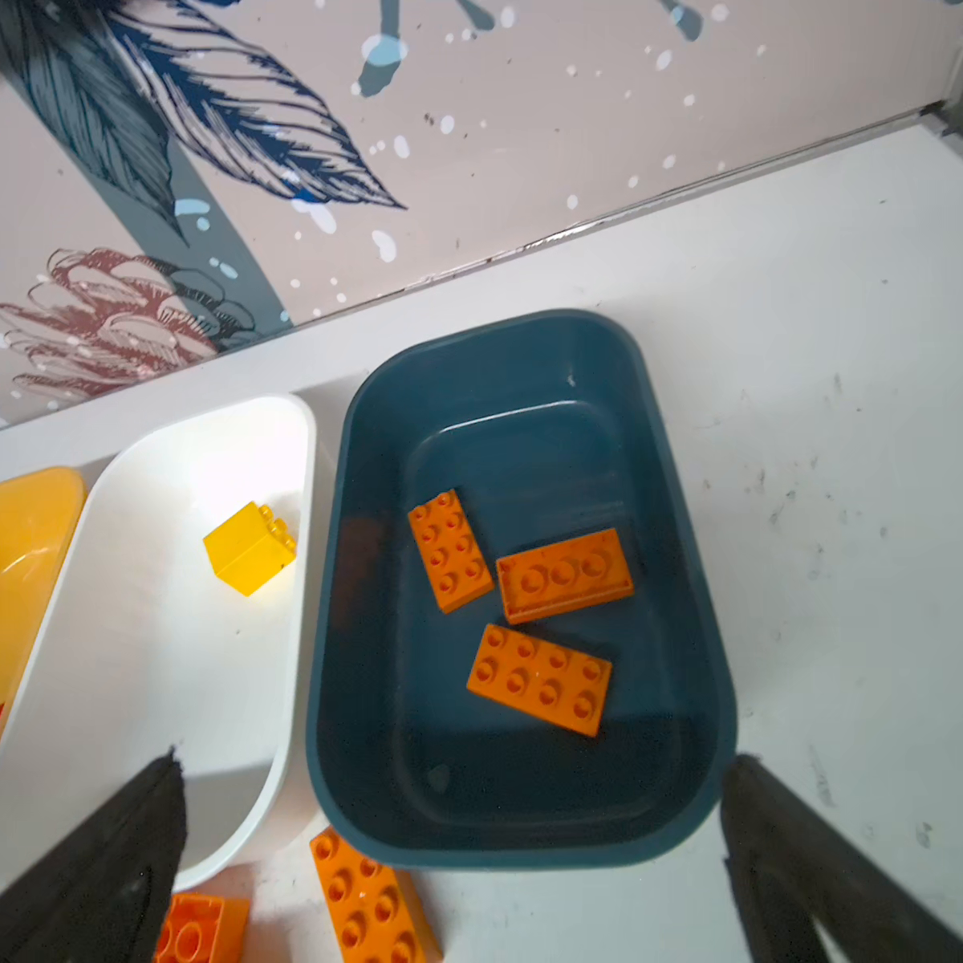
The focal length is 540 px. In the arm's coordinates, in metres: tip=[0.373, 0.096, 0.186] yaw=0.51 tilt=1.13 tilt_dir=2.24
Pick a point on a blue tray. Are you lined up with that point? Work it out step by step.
Blue tray: at (519, 851)
Going straight down, the gripper lands at: (558, 843)
Gap right in the picture: about -0.013 m
Gap up in the picture: about -0.002 m
Picture right, in the arm's axes = (cos(yaw), sin(yaw)) = (cos(0.51), sin(0.51)) = (0.873, 0.488)
Picture up, in the arm's axes = (-sin(yaw), cos(yaw)) = (-0.488, 0.873)
Move = gap right * picture right + gap up * picture up = -0.013 * (0.873, 0.488) + (-0.002) * (-0.488, 0.873) = (-0.010, -0.008) m
Target = tip + move = (0.373, 0.096) + (-0.010, -0.008) = (0.363, 0.088) m
Distance to move = sqrt((-0.010)^2 + (-0.008)^2) = 0.013 m
Lined up (within 0.02 m)? 0.013 < 0.02, so yes
